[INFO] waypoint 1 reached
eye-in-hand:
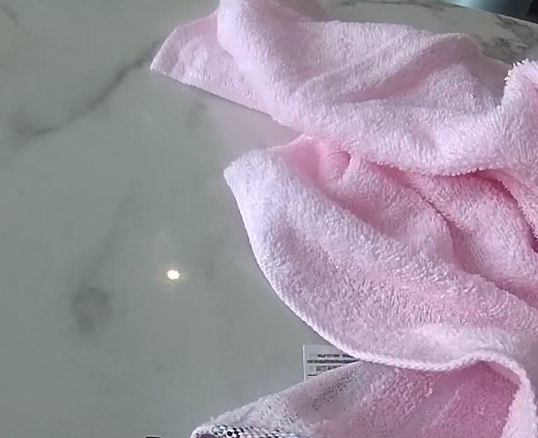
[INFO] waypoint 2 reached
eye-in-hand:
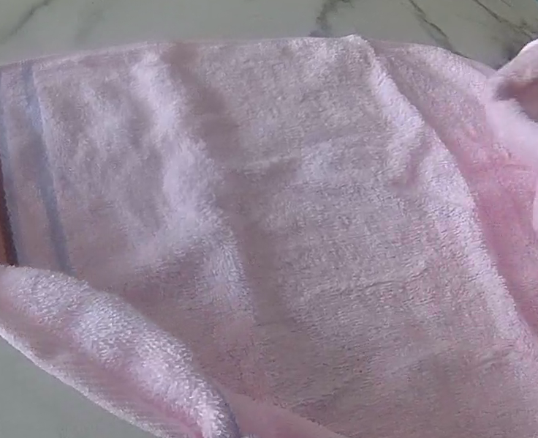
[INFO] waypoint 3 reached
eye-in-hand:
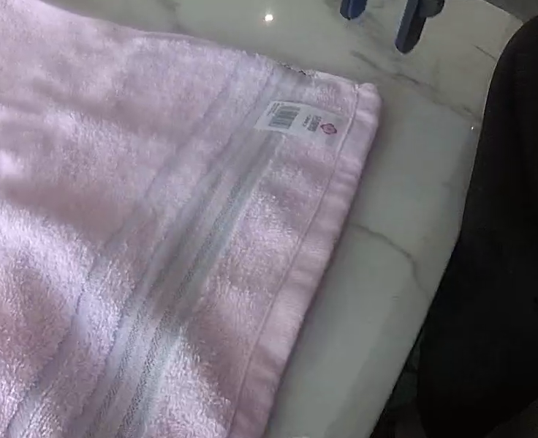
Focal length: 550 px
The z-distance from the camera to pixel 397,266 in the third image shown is 23.6 centimeters.
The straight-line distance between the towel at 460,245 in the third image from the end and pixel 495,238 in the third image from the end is 1.5 centimeters.
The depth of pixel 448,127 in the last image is 30.0 centimeters.
